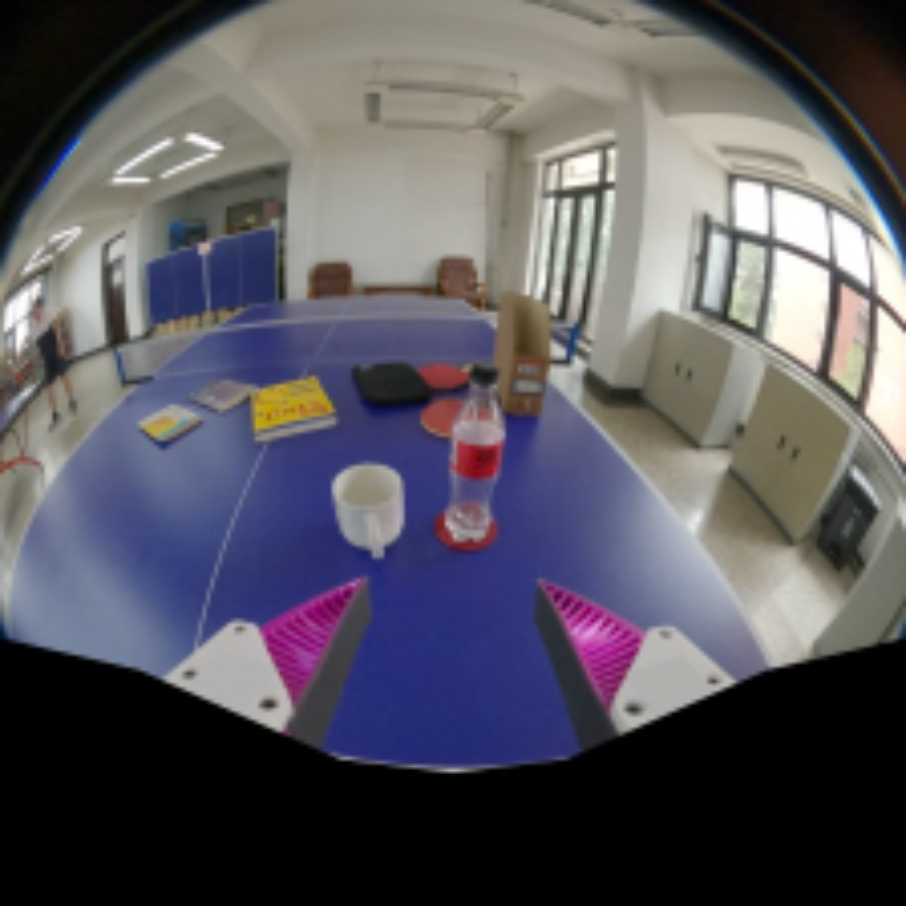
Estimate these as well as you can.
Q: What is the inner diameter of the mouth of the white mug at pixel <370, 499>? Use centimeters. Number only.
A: 8.4
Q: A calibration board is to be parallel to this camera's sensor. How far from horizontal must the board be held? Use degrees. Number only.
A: 57
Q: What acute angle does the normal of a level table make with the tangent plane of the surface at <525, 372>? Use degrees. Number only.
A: 2
